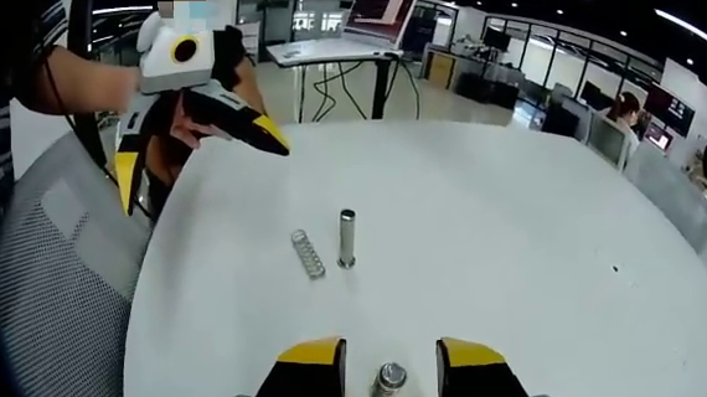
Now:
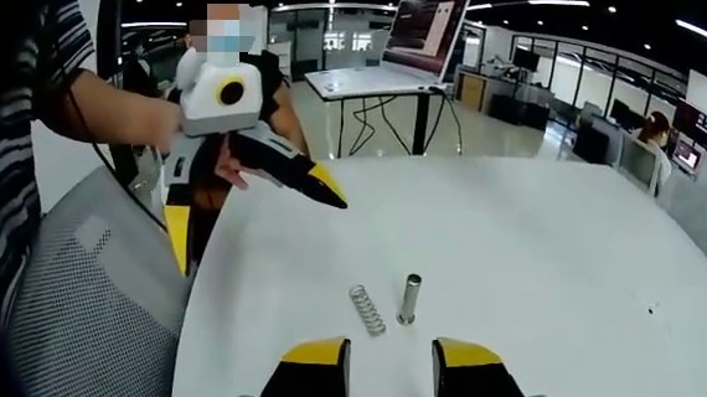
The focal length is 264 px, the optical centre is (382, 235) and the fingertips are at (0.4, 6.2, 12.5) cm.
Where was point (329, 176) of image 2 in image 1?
[276, 128]
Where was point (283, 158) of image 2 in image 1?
[231, 110]
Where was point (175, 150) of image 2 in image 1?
[131, 108]
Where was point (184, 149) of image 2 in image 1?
[139, 106]
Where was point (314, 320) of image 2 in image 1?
[260, 273]
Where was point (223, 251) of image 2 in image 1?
[178, 211]
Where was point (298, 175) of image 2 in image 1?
[244, 126]
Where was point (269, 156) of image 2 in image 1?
[219, 111]
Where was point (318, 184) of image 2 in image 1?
[262, 132]
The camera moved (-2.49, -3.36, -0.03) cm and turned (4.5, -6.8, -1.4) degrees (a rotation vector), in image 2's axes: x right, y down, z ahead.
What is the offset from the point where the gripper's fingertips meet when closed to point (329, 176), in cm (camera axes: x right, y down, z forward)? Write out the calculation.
In image 1: (276, 128)
Lens distortion: too large to triangulate
Depth ~ 23.1 cm
Right of the camera ~ -4.8 cm
Down from the camera ~ -5.3 cm
From the fingertips = (right, down, depth) - fingertips = (-4.8, -5.3, 23.1) - (0.4, 6.2, 12.5) = (-5.2, -11.5, 10.6) cm
Between the fingers? no
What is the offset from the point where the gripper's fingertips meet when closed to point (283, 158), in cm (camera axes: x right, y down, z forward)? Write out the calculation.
In image 1: (231, 110)
Lens distortion: too large to triangulate
Depth ~ 21.1 cm
Right of the camera ~ -8.6 cm
Down from the camera ~ -6.7 cm
From the fingertips = (right, down, depth) - fingertips = (-8.6, -6.7, 21.1) - (0.4, 6.2, 12.5) = (-9.0, -12.9, 8.6) cm
Between the fingers? no
